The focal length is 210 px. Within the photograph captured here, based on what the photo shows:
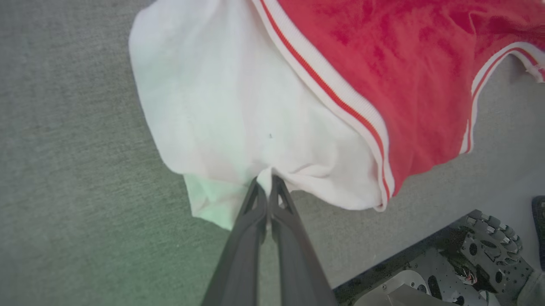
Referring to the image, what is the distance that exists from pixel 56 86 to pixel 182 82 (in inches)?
2.19

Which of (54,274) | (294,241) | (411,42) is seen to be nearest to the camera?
(294,241)

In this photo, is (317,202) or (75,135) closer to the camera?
(75,135)

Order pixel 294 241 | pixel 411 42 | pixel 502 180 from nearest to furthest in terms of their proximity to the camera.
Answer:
pixel 294 241
pixel 411 42
pixel 502 180

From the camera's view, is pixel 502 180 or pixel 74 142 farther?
pixel 502 180

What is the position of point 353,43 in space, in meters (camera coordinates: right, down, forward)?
(0.051, -0.065, 0.127)

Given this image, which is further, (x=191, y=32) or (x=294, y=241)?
(x=191, y=32)

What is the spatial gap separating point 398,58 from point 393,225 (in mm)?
116

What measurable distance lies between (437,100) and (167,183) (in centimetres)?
18.3

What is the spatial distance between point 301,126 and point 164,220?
0.087m

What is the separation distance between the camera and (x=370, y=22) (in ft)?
0.426

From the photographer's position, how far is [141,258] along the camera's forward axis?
0.101 metres

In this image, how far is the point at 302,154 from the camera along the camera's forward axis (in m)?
0.117

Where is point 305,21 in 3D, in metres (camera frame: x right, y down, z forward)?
(0.019, -0.071, 0.115)

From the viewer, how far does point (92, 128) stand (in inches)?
3.76

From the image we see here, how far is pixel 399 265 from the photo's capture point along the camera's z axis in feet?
1.191

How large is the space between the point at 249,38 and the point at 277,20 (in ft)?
0.062

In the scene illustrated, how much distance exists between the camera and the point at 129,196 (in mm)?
100

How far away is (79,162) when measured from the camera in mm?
95

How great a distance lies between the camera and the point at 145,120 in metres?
0.101

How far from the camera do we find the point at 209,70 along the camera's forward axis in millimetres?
104

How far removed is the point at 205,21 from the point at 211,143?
61mm

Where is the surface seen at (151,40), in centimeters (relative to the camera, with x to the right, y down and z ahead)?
(-5.6, -5.0, 9.4)
